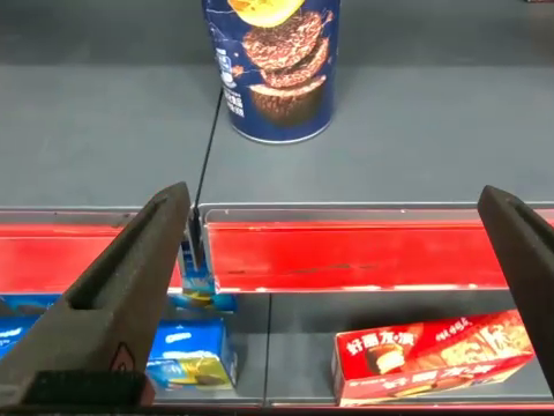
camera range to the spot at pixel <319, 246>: 7.6 in
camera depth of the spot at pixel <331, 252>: 7.7 in
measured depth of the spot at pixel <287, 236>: 7.6 in
